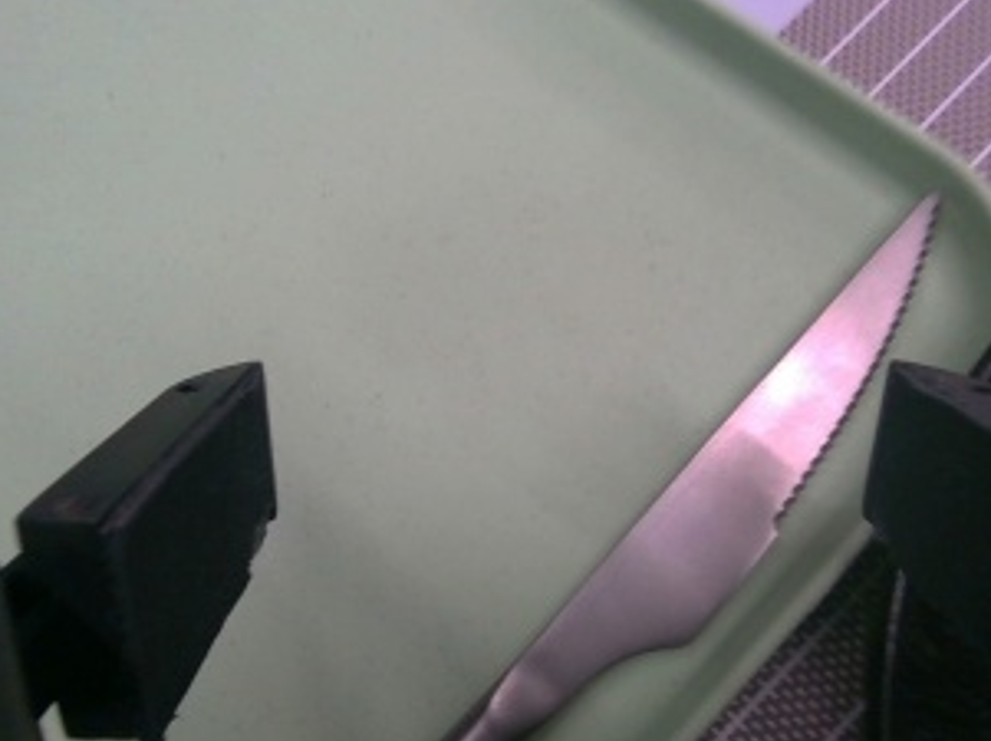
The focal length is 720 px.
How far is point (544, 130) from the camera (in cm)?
16.2
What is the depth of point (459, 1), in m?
0.174
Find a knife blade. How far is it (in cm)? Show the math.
Location: (745, 469)
Opposite edges: (687, 467), (771, 541)
Size in the image = sqrt((771 - 687)**2 + (541 - 467)**2) = 112 px
True size ~ 2.0 cm
Depth = focal length * true size / size in the image = 720 * 2.0 / 112 = 12.9 cm
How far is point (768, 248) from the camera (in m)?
0.148
